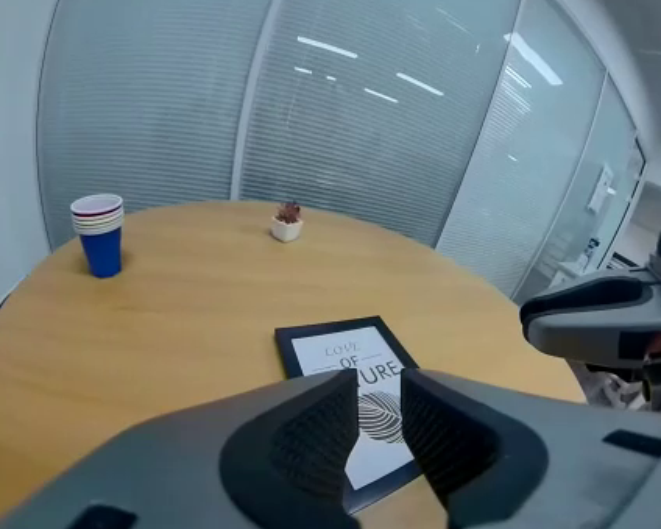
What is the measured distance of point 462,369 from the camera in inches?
11.20

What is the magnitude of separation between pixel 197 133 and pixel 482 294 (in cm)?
117.2

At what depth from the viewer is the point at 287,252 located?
0.50 m

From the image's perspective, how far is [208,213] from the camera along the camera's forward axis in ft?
1.97

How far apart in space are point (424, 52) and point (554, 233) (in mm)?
1804

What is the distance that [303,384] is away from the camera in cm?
9.2

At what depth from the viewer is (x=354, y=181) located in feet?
3.49

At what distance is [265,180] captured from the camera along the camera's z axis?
100.6 cm

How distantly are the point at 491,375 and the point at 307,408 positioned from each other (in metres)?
0.34

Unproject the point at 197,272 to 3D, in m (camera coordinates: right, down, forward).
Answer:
(-0.219, 0.013, 0.375)

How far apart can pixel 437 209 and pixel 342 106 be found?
73.7cm

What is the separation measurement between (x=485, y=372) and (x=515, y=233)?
1.59 m

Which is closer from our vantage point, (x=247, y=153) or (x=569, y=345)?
(x=569, y=345)

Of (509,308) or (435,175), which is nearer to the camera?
(509,308)

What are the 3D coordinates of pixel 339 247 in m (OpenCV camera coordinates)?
(0.020, -0.042, 0.580)

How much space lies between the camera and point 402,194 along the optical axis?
1.13m

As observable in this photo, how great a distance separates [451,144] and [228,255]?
1152 millimetres

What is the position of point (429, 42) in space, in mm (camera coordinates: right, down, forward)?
(393, -1011, 747)

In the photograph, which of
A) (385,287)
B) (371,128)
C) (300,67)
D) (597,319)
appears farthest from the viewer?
(371,128)

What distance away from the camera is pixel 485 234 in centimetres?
132.9

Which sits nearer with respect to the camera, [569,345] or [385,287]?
[569,345]

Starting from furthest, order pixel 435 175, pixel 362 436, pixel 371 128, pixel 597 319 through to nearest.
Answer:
pixel 435 175
pixel 371 128
pixel 362 436
pixel 597 319

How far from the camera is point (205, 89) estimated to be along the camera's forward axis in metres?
0.77
